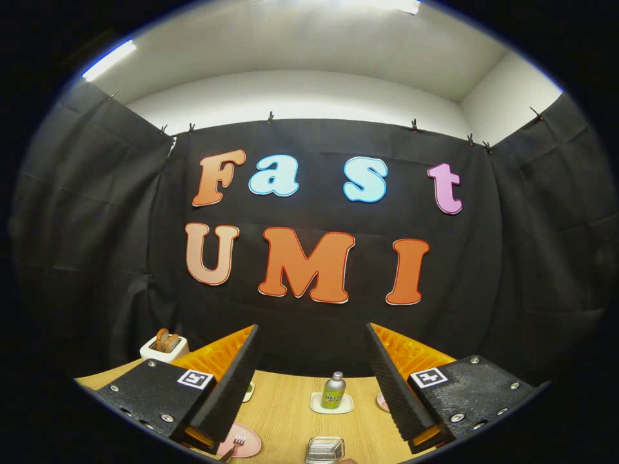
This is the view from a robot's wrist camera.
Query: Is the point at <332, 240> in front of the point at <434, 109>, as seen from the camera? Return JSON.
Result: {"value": true}
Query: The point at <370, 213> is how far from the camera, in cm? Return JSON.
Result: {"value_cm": 81.5}
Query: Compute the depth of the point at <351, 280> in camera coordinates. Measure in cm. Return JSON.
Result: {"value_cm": 76.8}
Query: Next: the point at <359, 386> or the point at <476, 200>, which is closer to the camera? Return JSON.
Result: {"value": "point at <359, 386>"}
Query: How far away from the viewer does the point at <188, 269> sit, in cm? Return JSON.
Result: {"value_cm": 87.2}
